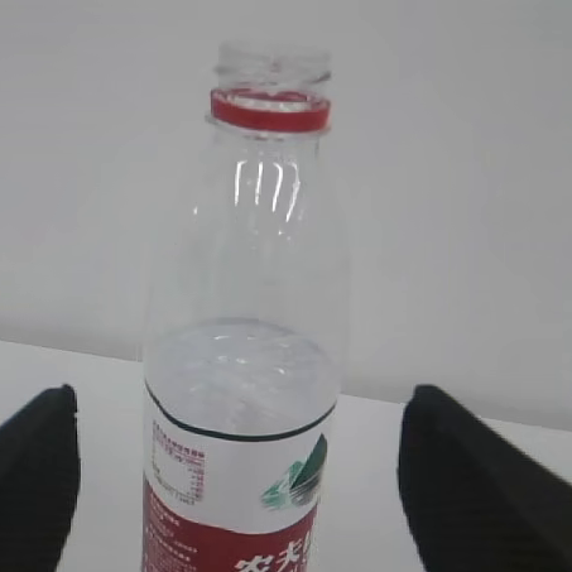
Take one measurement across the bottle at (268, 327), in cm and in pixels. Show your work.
Actual size ≈ 13.3 cm
Edges: (147, 322), (347, 331)
Size in pixels = √((347 − 147)² + (331 − 322)²) = 200 px
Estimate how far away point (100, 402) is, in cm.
37.5
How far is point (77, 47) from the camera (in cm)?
34.3
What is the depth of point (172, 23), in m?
0.329
